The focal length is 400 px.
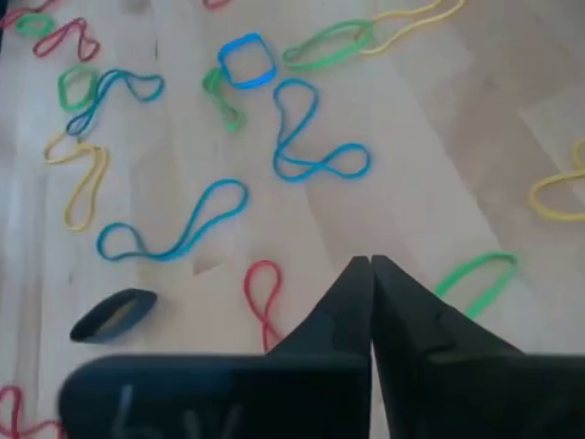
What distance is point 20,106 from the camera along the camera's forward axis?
47.2cm

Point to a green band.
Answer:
[473, 281]

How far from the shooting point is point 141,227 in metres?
0.32

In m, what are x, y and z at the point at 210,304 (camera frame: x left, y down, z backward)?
(0.054, 0.056, -0.268)

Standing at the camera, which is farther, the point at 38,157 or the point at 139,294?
the point at 38,157

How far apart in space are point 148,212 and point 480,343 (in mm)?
301

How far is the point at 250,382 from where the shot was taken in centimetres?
3.4

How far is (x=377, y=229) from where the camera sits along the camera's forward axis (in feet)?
0.79

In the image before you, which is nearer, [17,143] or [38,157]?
[38,157]

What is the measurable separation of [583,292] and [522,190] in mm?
61

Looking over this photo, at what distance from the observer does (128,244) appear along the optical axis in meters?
0.32

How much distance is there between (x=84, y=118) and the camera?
1.347ft

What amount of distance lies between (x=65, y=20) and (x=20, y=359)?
41.0cm

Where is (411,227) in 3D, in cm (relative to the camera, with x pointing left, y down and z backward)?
(-7.1, 0.5, -23.1)

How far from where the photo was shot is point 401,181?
0.803ft

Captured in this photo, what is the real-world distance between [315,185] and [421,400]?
0.709ft

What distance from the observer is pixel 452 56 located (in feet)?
0.87

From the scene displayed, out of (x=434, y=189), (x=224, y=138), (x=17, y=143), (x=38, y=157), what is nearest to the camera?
(x=434, y=189)
